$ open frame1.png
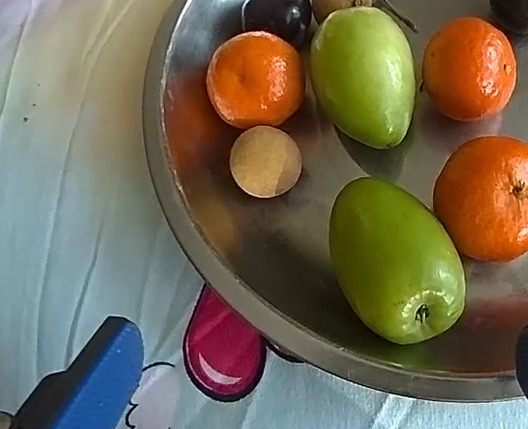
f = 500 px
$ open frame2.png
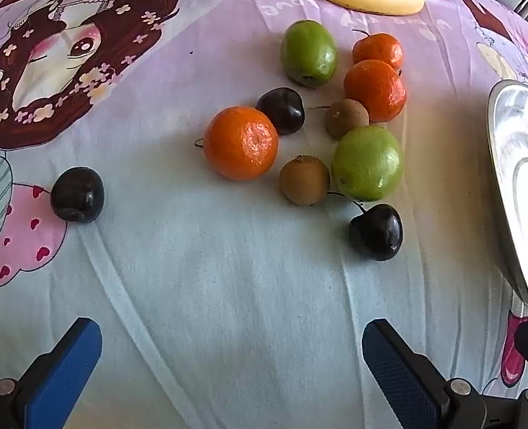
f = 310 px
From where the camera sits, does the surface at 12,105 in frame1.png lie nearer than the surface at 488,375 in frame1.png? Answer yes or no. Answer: no
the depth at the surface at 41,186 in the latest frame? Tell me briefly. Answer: Looks like 5.8 inches.
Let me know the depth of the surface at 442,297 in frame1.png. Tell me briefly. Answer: Its depth is about 5.0 inches.
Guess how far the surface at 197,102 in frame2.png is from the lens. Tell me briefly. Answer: 6.8 inches.
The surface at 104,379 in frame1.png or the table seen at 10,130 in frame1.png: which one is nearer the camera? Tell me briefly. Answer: The nearer one is the surface at 104,379 in frame1.png.
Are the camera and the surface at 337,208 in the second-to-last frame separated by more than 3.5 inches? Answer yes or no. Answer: yes
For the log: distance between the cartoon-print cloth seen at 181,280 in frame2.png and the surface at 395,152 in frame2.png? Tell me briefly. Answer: approx 4.8 inches
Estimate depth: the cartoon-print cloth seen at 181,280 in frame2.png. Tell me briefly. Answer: Somewhere near 5.5 inches.
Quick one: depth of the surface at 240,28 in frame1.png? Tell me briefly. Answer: The camera is 8.0 inches from the surface at 240,28 in frame1.png.
